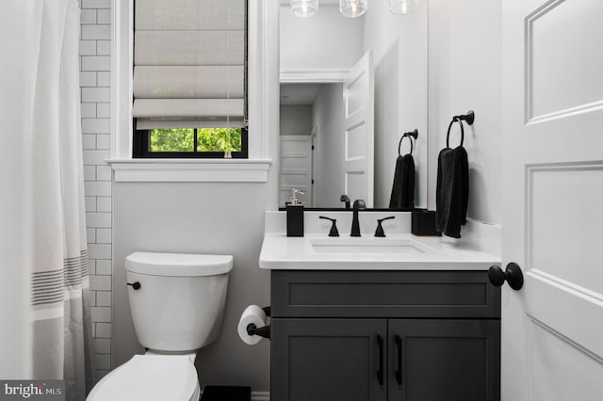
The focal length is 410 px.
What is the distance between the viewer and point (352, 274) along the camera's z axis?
1.24 metres

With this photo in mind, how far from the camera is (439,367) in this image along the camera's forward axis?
4.03ft

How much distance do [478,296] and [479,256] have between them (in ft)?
0.50

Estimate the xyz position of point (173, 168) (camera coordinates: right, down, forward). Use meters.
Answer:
(-0.60, -0.15, 1.95)

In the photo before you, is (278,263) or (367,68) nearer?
(278,263)

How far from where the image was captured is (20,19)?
134 centimetres

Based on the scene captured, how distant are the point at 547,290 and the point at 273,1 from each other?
166 cm

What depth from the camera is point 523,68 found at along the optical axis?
1.00 m

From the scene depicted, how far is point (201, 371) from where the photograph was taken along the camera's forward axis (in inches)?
77.6

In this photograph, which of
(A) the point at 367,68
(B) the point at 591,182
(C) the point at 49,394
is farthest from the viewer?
(A) the point at 367,68

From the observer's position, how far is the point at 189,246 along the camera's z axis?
1.96m

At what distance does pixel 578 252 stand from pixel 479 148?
2.61 feet

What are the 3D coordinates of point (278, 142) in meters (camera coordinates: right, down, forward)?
(-0.11, -0.28, 1.96)

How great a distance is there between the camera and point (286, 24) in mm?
1923

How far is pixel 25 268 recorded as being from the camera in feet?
4.49

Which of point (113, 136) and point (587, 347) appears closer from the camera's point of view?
point (587, 347)

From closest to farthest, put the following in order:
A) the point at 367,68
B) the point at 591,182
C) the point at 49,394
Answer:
the point at 591,182
the point at 49,394
the point at 367,68

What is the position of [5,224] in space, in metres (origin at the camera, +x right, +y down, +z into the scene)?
(-0.94, 0.08, 1.30)

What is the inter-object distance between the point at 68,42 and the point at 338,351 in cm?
160

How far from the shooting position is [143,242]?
1965 millimetres

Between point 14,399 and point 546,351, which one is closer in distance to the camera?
point 546,351

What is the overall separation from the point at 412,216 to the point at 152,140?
1.33 meters

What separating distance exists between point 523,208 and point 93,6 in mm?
2024
